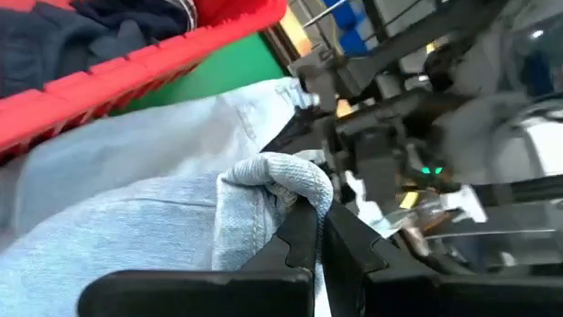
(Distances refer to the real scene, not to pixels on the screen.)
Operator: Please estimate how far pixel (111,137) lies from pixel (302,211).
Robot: Around 0.378 m, point to point.
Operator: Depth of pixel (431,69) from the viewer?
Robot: Its depth is about 0.343 m.
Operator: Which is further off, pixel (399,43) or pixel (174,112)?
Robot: Pixel (399,43) is farther.
